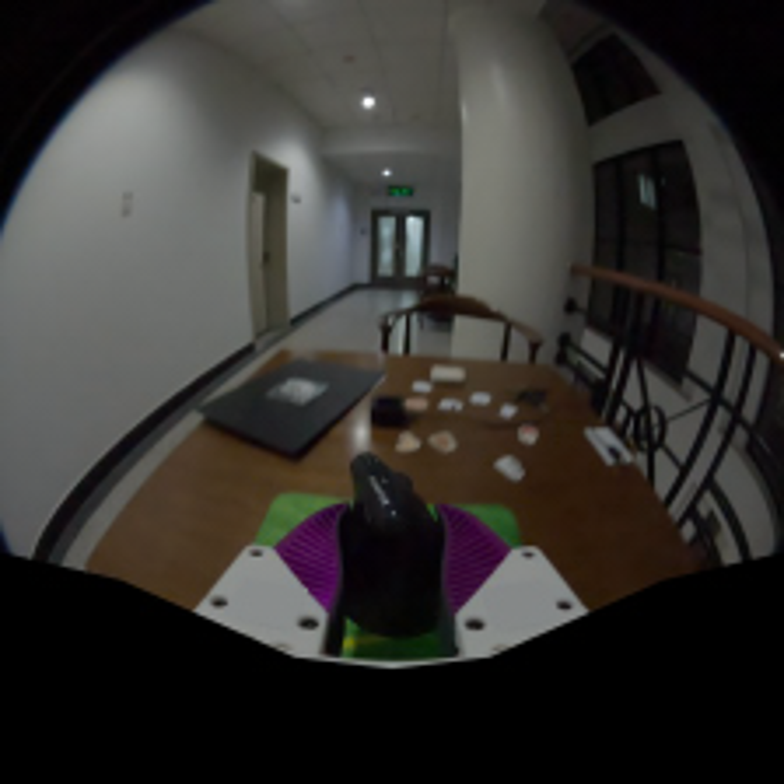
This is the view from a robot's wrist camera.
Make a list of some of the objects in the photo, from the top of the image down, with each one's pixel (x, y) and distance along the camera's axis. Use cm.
wooden chair: [439, 302], 134.9 cm
small beige object: [446, 372], 61.2 cm
small beige object: [414, 404], 51.8 cm
black laptop: [288, 407], 46.5 cm
small beige object: [442, 439], 42.7 cm
small beige object: [407, 442], 41.9 cm
white card: [509, 467], 37.1 cm
green mat: [285, 512], 28.8 cm

